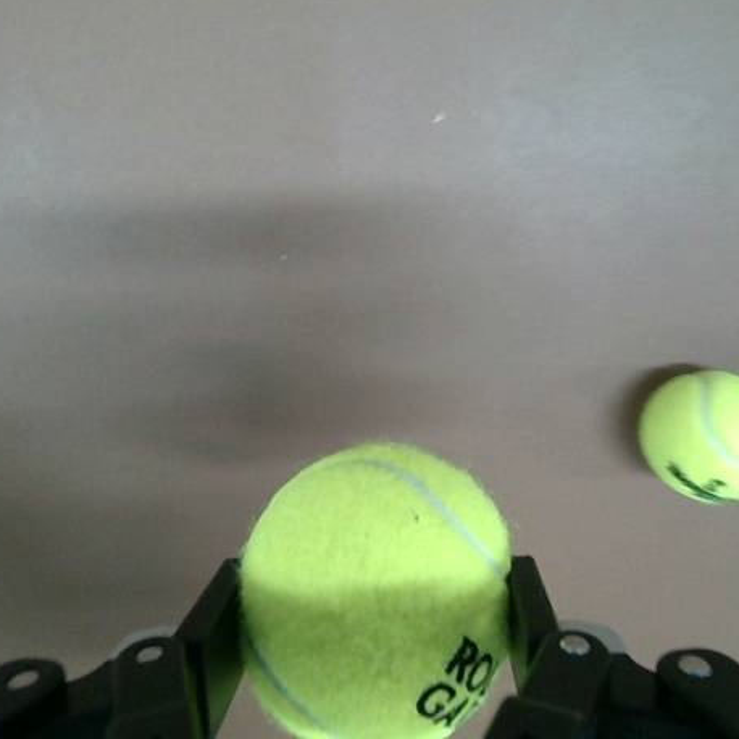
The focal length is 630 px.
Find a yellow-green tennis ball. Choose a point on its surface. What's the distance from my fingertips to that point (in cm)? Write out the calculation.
Where the fingertips would meet: pixel (378, 581), depth ≈ 16.4 cm
Yellow-green tennis ball: pixel (375, 560), depth ≈ 12.1 cm
Forward = object depth - fingertip depth = 12.1 - 16.4 = -4.3 cm
Right of the fingertips ≈ 0.2 cm
Down from the fingertips ≈ -2.0 cm
Distance = √(forward² + right² + down²) = √((-4.3)² + 0.2² + (-2.0)²) = 4.7 cm
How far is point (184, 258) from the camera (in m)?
0.330
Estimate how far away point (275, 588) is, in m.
0.125
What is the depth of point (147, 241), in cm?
32.8
